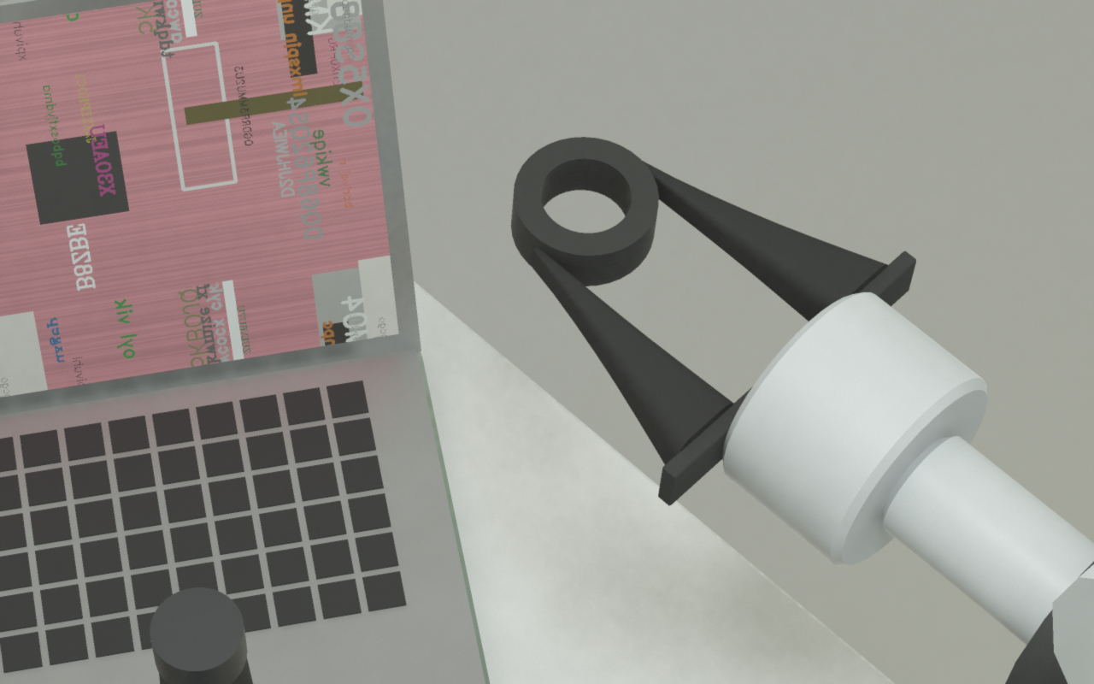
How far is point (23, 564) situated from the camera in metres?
1.412

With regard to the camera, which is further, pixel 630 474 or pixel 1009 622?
pixel 630 474

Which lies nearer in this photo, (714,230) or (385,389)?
(714,230)

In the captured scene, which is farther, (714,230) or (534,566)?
(534,566)

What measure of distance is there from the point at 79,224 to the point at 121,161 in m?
0.034

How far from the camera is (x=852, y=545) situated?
1129mm

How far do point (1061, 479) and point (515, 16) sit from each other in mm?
552

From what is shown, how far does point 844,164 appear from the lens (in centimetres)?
248.3

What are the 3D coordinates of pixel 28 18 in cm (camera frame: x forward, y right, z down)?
(135.3, -20.8, -13.0)

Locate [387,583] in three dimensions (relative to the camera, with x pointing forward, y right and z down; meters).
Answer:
(1.410, -0.067, 0.101)

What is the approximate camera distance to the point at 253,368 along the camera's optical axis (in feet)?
4.797

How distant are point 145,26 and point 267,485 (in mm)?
205

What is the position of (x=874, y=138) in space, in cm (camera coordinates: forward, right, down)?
(249.5, 24.3, -15.0)

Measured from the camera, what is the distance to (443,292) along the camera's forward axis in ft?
7.938

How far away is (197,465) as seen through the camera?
4.719 feet

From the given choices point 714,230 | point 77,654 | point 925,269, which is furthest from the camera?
point 925,269

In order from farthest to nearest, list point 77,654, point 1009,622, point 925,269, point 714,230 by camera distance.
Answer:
point 925,269, point 77,654, point 714,230, point 1009,622

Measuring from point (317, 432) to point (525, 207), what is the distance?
0.980 feet

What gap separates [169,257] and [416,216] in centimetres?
103.3

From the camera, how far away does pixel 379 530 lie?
4.672ft

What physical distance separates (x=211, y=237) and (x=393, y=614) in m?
0.177

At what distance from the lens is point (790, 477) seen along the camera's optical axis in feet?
3.665

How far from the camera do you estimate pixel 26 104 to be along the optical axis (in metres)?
1.373
